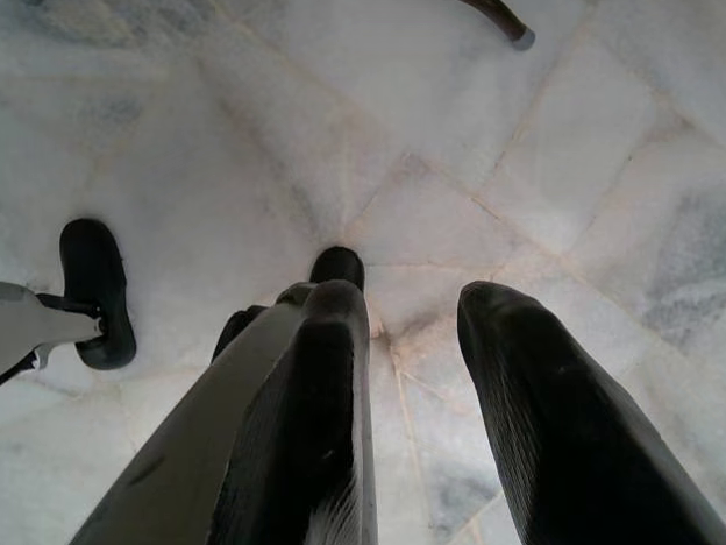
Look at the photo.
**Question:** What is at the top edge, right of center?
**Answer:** It is a curved brown object with a grey tip, resembling the end of a furniture leg.

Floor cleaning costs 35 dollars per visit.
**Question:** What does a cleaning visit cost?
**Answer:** 35 dollars

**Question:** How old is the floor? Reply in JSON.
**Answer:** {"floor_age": null, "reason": "The age can't be told from the photo."}

**Question:** What's the camera's distance to the pale floor tiles at (571, 168)?
**Answer:** 0.613 m

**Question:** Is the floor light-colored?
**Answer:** Yes, the floor is mostly whitish grey.

**Question:** Check: pixel (194, 359) nearer than 0.3 m to camera? True or false?
**Answer:** False

